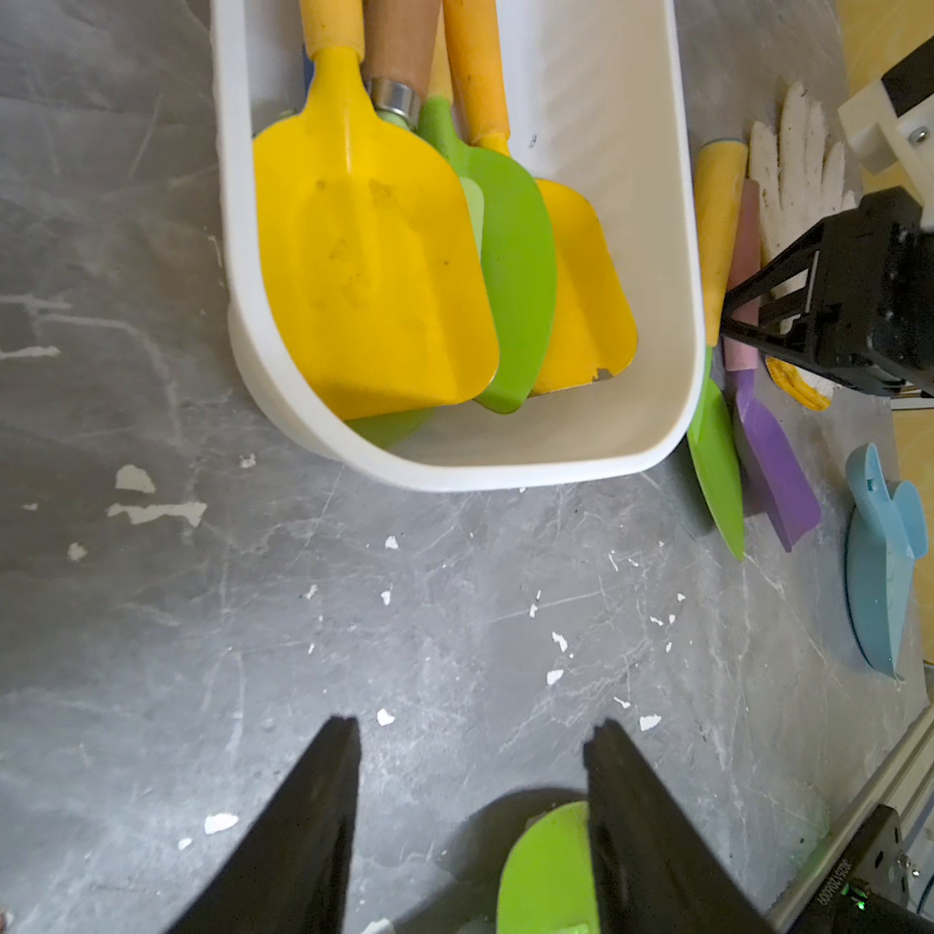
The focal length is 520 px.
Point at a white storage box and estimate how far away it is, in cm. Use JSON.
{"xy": [591, 53], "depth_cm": 22.2}
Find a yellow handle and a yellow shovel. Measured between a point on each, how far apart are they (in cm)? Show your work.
Yellow handle: at (327, 30), depth: about 14.8 cm
Yellow shovel: at (373, 280), depth: about 16.3 cm
Offset in the image plane: about 6.3 cm
Depth offset = 16.3 - 14.8 = 1.5 cm
Straight-line distance = sqrt(offset in the image plane^2 + depth offset^2) = sqrt(6.3^2 + 1.5^2) = 6.5 cm
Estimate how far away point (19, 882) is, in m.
0.126
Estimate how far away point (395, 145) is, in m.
0.165
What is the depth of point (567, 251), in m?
0.203
